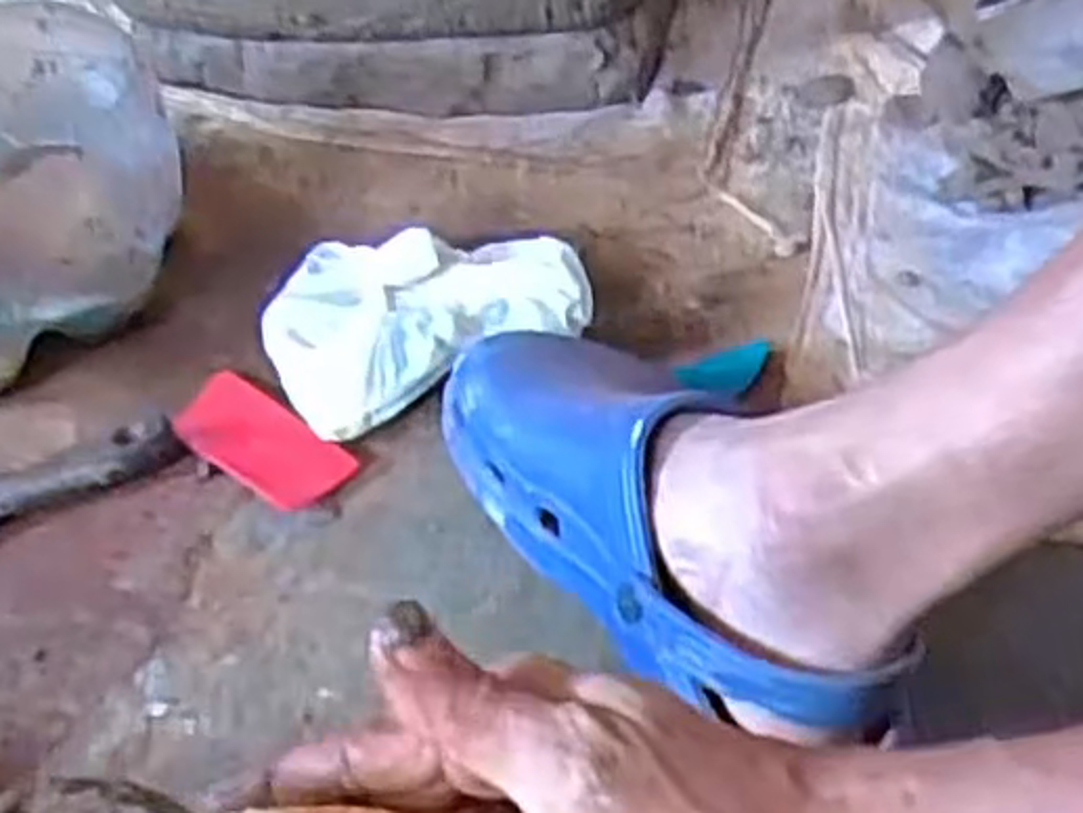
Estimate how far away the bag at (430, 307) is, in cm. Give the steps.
Opposite edges: (280, 388), (576, 250)
Actual size ≈ 16.9 cm
Size in the image = √((576 − 280)² + (388 − 250)²) = 327 px
Focal length ≈ 1380 px
Distance from the camera = focal length × actual size / size in the image = 1380 × 16.9 / 327 = 71.3 cm
